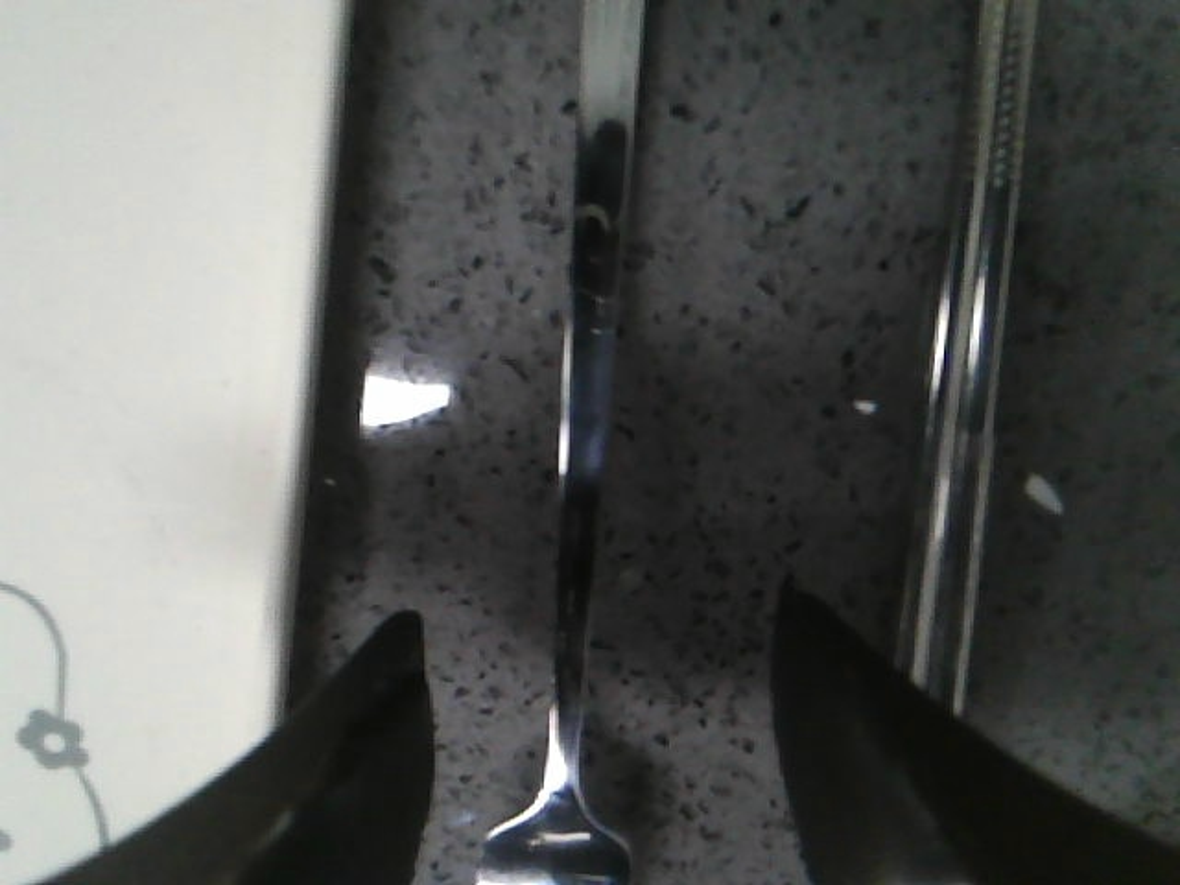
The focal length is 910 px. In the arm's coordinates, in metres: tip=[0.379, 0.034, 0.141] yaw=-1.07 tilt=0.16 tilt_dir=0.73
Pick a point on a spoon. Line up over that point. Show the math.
Spoon: pixel (555, 843)
Spot straight below the gripper: (611, 584)
Offset right in the picture: about -0.010 m
Offset up in the picture: about -0.043 m
Picture right, in the arm's axes = (cos(yaw), sin(yaw)) = (cos(-1.07), sin(-1.07)) = (0.480, -0.877)
Picture up, in the arm's axes = (-sin(yaw), cos(yaw)) = (0.877, 0.480)
Move = offset right * picture right + offset up * picture up = -0.010 * (0.480, -0.877) + (-0.043) * (0.877, 0.480) = (-0.043, -0.012) m
New position = tip + move = (0.379, 0.034) + (-0.043, -0.012) = (0.336, 0.022) m
Length of the move = sqrt((-0.043)^2 + (-0.012)^2) = 0.045 m
Lined up before moving (within 0.02 m)? 0.045 >= 0.02, so no
